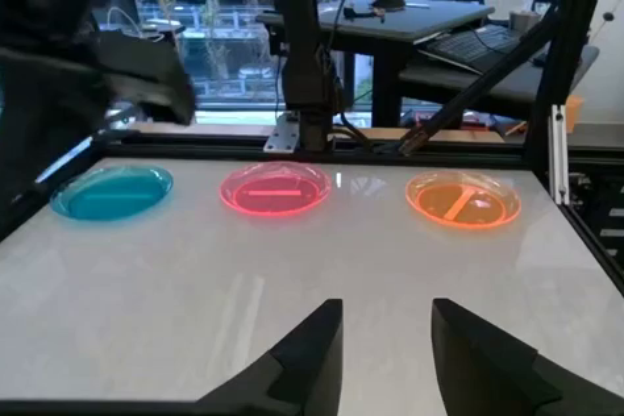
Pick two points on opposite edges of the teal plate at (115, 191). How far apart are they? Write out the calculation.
Real size ≈ 15.1 cm
Edge pixels: (55, 193), (167, 193)
Size in pixels = 167 − 55 = 112 px
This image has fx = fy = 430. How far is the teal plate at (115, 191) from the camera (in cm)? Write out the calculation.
Distance from the camera = focal length × real size / size in pixels = 430 × 15.1 / 112 = 58.0 cm
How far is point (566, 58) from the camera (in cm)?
60.9
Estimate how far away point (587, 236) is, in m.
0.548
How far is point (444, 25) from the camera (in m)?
1.076
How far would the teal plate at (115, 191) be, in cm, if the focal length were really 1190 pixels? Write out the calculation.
Distance from the camera = focal length × real size / size in pixels = 1190 × 15.1 / 112 = 160.4 cm
